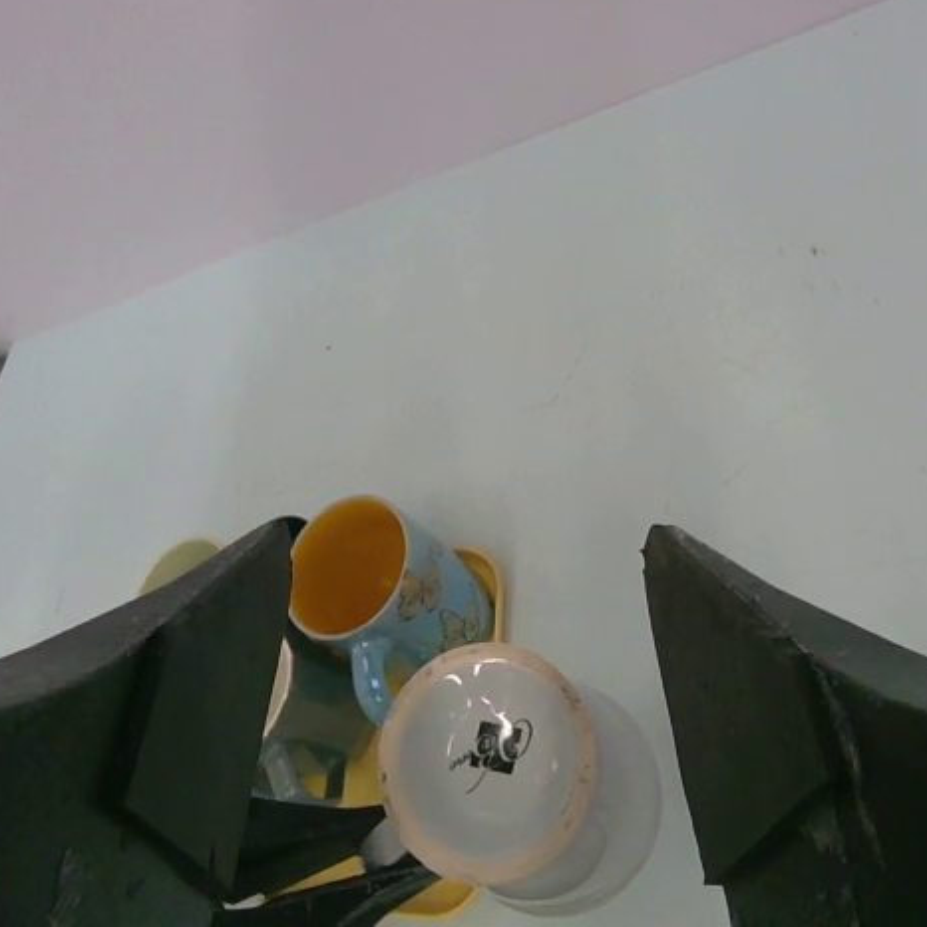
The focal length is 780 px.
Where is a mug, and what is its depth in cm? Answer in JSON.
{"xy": [365, 559], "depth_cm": 48.9}
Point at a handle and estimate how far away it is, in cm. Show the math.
Pixel: (372, 689)
Opposite edges: (370, 639), (373, 721)
Apparent span = sqrt((373 - 370)**2 + (721 - 639)**2) = 82 px
Real span ~ 4.1 cm
Distance = focal length * real span / apparent span = 780 * 4.1 / 82 = 39.0 cm
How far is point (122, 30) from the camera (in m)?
0.654
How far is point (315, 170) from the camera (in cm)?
77.5
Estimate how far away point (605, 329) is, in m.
0.578
